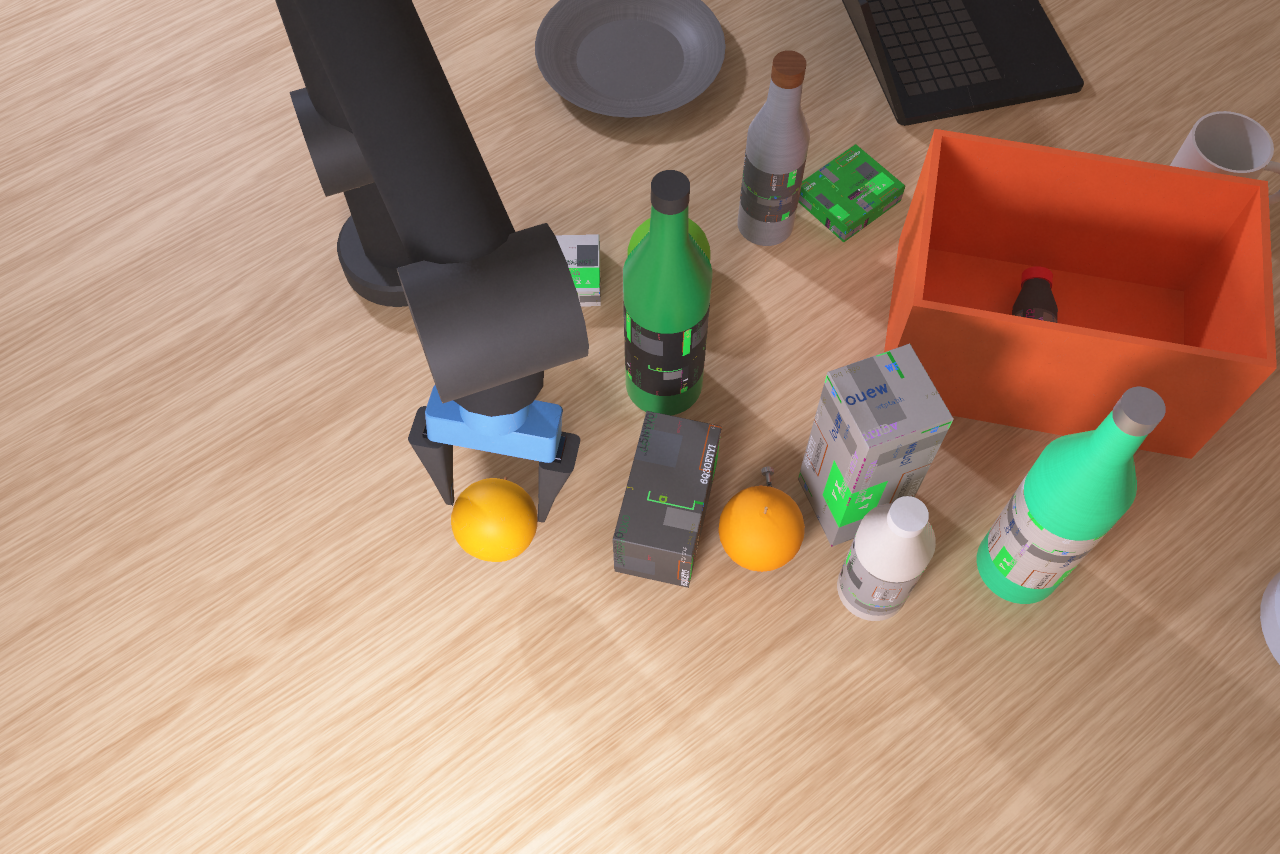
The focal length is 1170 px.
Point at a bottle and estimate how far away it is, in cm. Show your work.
Location: (775, 156)
Edge pixels: (746, 143), (806, 153)
Size in the image = √((806 - 746)² + (153 - 143)²) = 61 px
Actual size ≈ 5.8 cm
Depth = focal length · actual size / size in the image = 1170 · 5.8 / 61 = 111.2 cm
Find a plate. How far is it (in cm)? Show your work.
Location: (630, 53)
Edge pixels: (536, 59), (723, 59)
Size in the image = 723 - 536 = 187 px
Actual size ≈ 21.2 cm
Depth = focal length · actual size / size in the image = 1170 · 21.2 / 187 = 132.6 cm
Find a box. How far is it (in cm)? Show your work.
Location: (666, 499)
Edge pixels: (647, 578), (683, 418)
Size in the image = √((683 - 647)² + (578 - 418)²) = 164 px
Actual size ≈ 14.7 cm
Depth = focal length · actual size / size in the image = 1170 · 14.7 / 164 = 104.9 cm
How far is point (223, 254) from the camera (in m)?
1.23
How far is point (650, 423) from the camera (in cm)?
105.0
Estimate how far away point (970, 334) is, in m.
1.02
